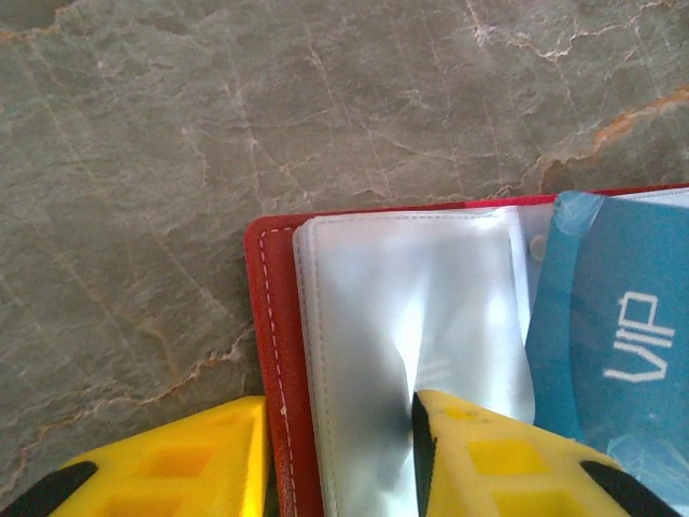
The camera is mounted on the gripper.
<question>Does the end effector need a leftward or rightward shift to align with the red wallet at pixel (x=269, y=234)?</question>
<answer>Left for the red wallet at pixel (x=269, y=234).</answer>
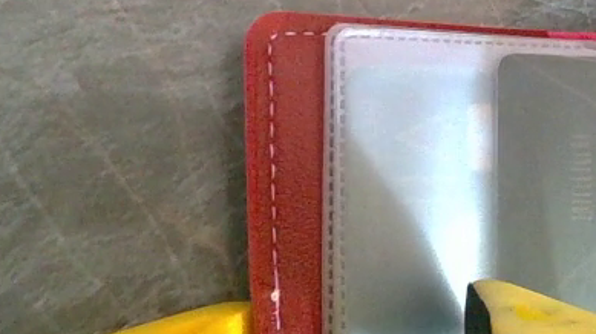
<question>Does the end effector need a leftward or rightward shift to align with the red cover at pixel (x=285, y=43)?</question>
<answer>Left for the red cover at pixel (x=285, y=43).</answer>
